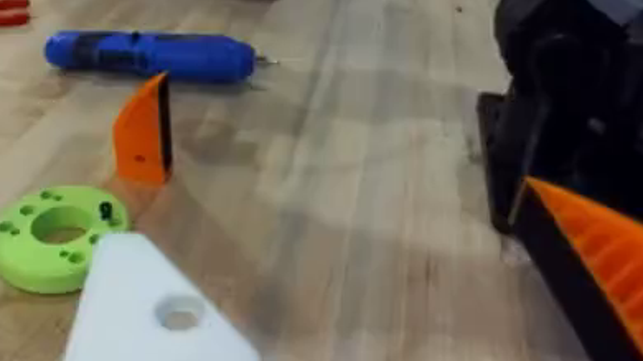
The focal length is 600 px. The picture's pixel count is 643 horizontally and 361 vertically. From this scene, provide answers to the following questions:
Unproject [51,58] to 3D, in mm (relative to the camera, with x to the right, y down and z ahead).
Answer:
(-260, -118, 552)

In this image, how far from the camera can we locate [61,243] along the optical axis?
37.8 cm

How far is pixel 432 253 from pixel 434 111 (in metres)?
0.20

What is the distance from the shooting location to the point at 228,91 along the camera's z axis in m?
0.57

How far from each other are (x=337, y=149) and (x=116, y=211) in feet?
0.65

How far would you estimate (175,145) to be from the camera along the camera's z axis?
0.49 meters

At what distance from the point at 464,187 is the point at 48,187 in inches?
12.51

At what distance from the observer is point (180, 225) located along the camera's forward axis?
41.1 cm

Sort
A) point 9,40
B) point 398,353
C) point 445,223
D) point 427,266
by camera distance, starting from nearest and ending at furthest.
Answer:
point 398,353, point 427,266, point 445,223, point 9,40

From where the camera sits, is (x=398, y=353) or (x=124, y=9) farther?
(x=124, y=9)

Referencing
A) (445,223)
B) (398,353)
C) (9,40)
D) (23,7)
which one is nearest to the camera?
(398,353)

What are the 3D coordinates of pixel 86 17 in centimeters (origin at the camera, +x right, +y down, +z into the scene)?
(-27.8, -19.4, 68.1)

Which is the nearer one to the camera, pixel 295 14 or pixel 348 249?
pixel 348 249

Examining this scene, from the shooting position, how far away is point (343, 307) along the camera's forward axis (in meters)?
0.37

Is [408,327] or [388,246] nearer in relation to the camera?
[408,327]

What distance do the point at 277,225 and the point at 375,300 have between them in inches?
3.49

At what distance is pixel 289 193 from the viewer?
1.491 feet

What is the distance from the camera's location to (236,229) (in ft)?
1.36

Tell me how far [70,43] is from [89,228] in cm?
24.9

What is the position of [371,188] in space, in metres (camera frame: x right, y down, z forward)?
(0.038, 0.006, 0.470)

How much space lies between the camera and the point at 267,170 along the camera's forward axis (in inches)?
18.68

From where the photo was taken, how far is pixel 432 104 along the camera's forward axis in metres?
0.59

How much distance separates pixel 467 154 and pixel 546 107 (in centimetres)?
11.5
